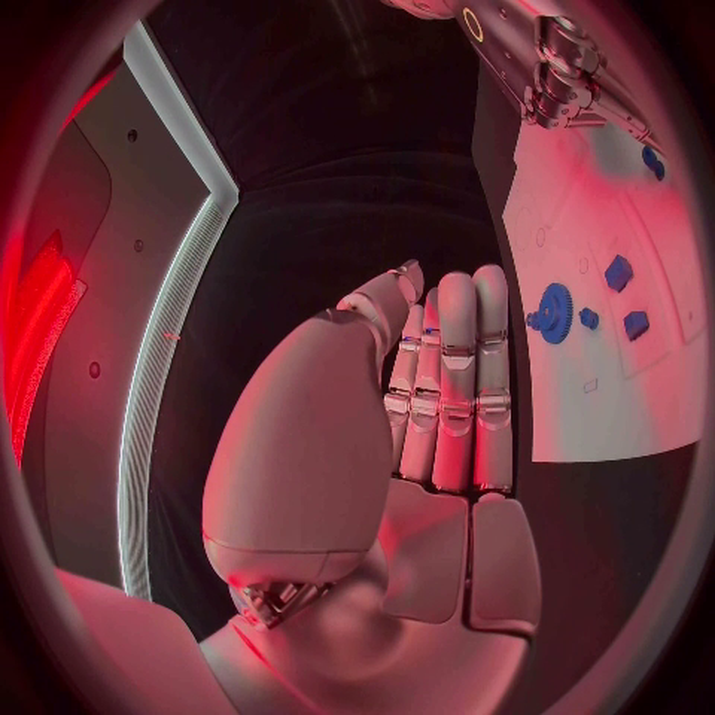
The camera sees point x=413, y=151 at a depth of 93 cm.
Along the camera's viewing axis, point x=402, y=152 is 95 cm out.
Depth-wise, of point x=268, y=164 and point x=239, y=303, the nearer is point x=239, y=303.
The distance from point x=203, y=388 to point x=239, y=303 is 50 cm.
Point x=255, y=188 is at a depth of 145 cm.
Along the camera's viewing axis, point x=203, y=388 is 106 cm out.
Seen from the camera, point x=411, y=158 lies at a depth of 91 cm.
